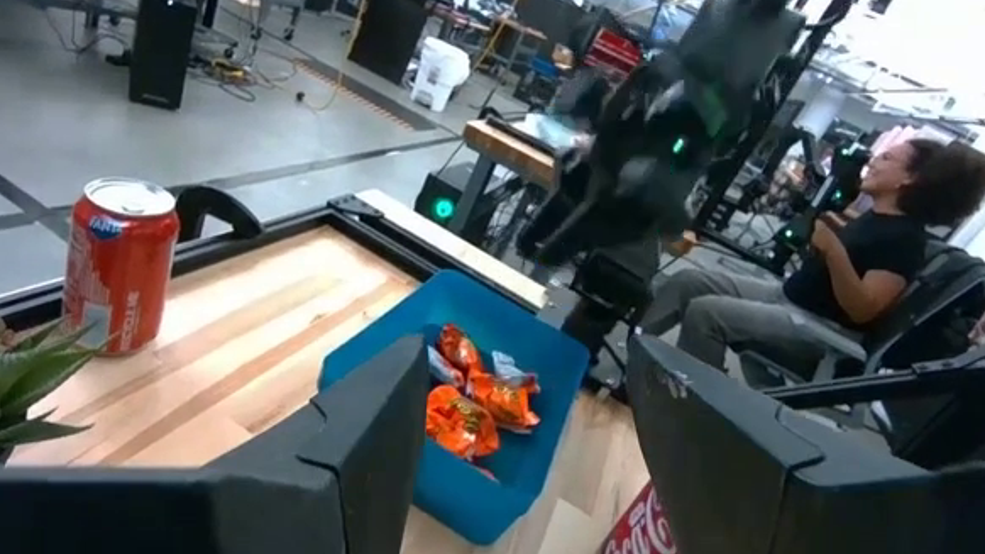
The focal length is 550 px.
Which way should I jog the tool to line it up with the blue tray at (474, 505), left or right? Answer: left
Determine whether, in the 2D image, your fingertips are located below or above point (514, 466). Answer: above
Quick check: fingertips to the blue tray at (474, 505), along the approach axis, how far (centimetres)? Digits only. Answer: 20.9
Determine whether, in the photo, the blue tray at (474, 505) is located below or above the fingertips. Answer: below
